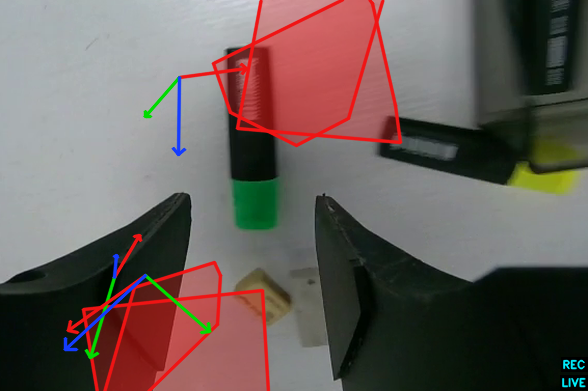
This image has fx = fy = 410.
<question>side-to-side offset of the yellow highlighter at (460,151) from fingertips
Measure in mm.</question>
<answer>110 millimetres right.</answer>
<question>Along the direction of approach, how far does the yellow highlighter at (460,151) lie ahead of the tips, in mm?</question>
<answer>60 millimetres.</answer>
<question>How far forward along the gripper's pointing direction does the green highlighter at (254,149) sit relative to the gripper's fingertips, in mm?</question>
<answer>65 millimetres.</answer>
